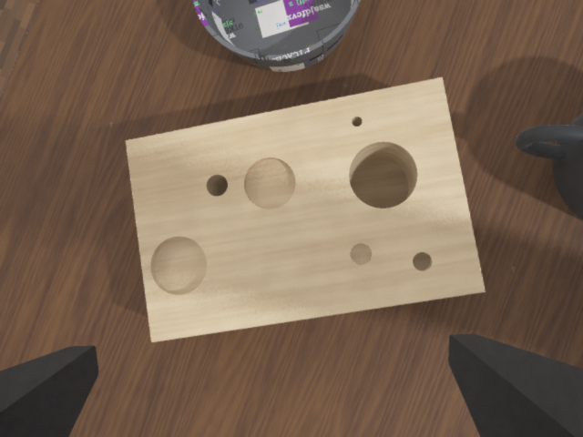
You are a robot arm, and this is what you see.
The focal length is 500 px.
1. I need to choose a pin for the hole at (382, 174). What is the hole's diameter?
4.2 cm
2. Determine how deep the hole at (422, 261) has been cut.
0.9 cm
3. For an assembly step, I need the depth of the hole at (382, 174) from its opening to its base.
5.4 cm
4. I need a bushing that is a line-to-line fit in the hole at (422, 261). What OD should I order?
1.1 cm
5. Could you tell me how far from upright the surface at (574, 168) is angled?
0 deg
